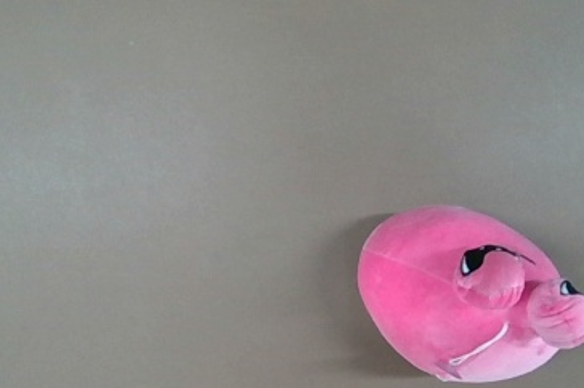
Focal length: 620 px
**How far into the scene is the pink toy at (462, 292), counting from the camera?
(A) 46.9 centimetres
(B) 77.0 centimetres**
(A) 46.9 centimetres

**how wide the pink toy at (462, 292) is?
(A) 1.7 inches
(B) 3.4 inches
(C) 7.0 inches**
(C) 7.0 inches

